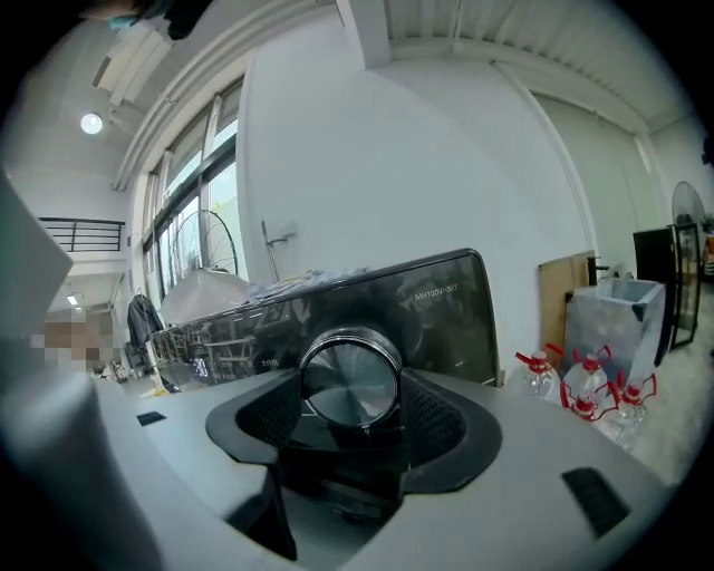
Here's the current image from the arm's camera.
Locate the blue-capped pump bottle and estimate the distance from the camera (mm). Not visible.
Is a dial visible? Reply YES or NO. YES.
